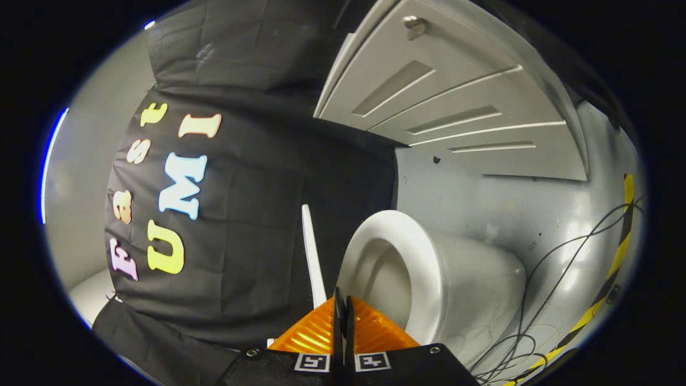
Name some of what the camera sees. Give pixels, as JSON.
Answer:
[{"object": "bowl", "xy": [436, 280]}, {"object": "lid", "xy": [311, 254]}]

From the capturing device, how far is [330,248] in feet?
3.416

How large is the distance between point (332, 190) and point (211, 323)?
112.8 cm

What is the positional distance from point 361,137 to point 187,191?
1.044m

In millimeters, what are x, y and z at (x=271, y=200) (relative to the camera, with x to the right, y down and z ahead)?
(-356, 37, 993)

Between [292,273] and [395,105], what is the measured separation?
3.204 feet

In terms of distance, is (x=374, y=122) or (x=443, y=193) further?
(x=443, y=193)

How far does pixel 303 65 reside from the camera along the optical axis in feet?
2.526

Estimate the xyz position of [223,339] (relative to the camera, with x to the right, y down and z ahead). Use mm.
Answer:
(-702, 943, 732)

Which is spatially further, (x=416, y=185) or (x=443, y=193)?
(x=416, y=185)

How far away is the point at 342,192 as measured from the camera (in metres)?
1.115

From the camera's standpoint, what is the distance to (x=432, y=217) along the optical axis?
839mm

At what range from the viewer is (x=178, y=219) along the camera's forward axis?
2.701ft

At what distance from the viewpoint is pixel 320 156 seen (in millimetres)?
1106

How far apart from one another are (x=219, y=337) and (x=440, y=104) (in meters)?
1.457

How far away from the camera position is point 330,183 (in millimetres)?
1101

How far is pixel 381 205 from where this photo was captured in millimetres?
1179

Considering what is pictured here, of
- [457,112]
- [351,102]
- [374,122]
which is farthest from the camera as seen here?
[374,122]
